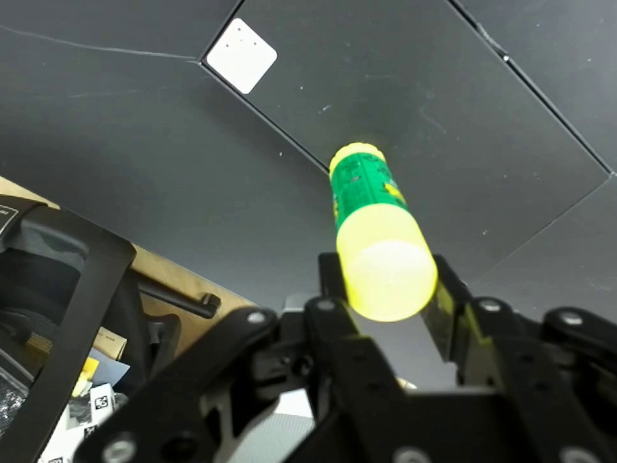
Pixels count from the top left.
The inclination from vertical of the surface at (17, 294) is 23 deg.
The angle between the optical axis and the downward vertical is 29 deg.
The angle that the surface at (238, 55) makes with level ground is 1 deg.
